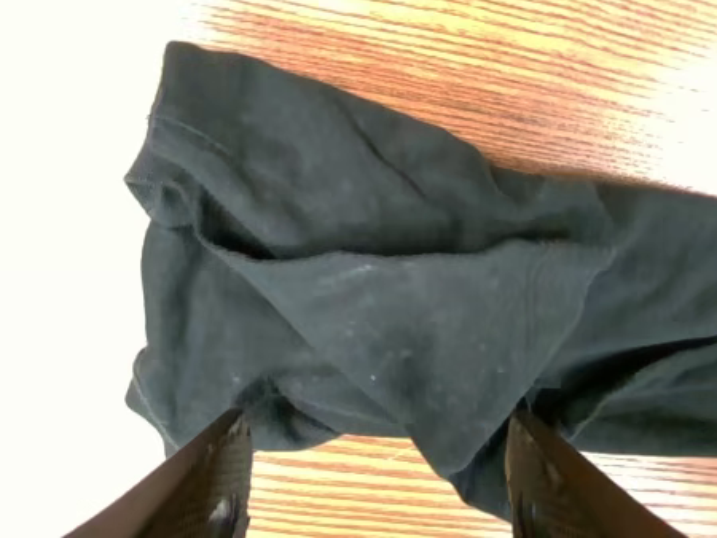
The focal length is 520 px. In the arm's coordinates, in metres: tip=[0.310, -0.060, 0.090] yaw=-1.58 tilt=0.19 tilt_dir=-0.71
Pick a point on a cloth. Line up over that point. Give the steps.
Cloth: pixel (402, 290)
Where the gripper would land: (348, 273)
Error right in the image: about 0.018 m
Error up in the image: about -0.007 m
Image right, in the arm's axes = (cos(yaw), sin(yaw)) = (cos(-1.58), sin(-1.58)) = (-0.009, -1.000)
Image up, in the arm's axes = (-sin(yaw), cos(yaw)) = (1.000, -0.009)
Move = error right * image right + error up * image up = 0.018 * (-0.009, -1.000) + (-0.007) * (1.000, -0.009) = (-0.007, -0.018) m
Goal = tip + move = (0.310, -0.060) + (-0.007, -0.018) = (0.303, -0.078) m
Length of the move = sqrt((-0.007)^2 + (-0.018)^2) = 0.019 m
Lined up to begin with (within 0.02 m)? 0.019 < 0.02, so yes
